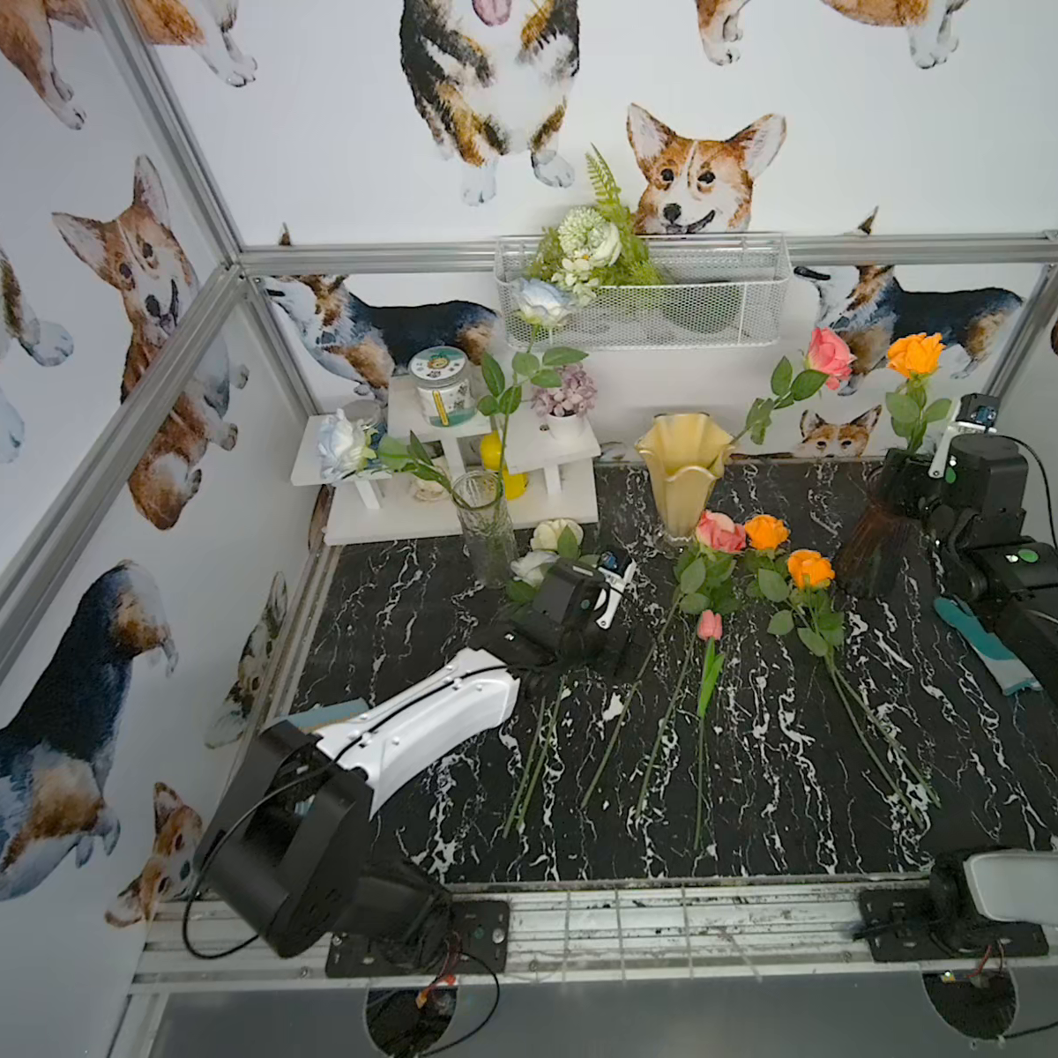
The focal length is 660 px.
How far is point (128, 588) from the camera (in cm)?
73.3
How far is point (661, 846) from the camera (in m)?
0.815
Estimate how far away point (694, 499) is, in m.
0.990
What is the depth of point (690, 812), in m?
0.840
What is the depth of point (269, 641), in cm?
103.5
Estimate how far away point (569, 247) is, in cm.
82.9
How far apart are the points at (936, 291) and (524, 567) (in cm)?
77.7
